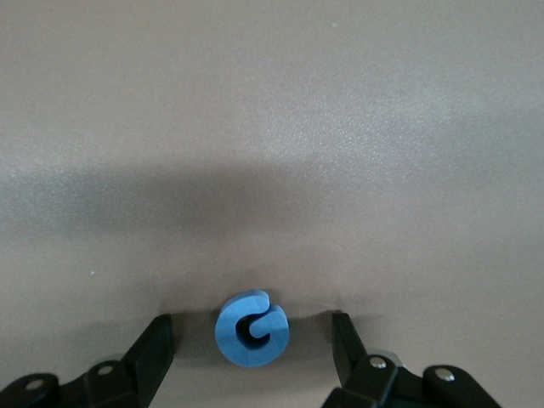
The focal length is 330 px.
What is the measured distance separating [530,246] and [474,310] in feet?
0.13

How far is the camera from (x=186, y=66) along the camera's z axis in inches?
5.38

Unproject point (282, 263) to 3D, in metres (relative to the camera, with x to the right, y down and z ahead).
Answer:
(0.004, 0.026, 0.147)

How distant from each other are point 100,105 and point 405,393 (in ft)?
0.51

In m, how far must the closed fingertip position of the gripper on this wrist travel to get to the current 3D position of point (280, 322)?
0.03

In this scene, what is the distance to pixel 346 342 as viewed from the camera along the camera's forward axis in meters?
0.12

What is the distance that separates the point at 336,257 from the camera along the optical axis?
0.482 ft

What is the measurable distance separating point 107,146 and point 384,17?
0.423ft

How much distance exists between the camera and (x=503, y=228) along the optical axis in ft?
0.48

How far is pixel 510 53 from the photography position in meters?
0.14

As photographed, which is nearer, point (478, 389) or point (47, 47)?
point (478, 389)

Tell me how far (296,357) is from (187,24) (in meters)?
0.15

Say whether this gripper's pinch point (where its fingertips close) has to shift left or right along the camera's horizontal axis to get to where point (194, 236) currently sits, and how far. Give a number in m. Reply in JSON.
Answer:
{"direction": "left", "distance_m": 0.024}

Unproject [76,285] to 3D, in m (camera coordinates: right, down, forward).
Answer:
(-0.088, 0.036, 0.145)

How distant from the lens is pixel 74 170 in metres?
0.14

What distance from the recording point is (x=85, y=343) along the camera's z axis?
148 millimetres

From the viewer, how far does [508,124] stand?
142mm

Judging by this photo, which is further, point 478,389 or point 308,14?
point 308,14

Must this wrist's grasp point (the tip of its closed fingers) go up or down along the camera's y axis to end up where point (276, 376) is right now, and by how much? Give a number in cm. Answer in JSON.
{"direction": "down", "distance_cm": 2.0}

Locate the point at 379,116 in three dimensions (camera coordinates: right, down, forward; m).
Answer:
(0.045, -0.038, 0.141)

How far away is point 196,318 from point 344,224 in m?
0.08

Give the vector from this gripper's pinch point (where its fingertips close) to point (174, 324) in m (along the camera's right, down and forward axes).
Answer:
(-0.034, -0.006, -0.015)

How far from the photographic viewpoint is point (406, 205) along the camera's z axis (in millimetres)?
145

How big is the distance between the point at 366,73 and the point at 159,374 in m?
0.15
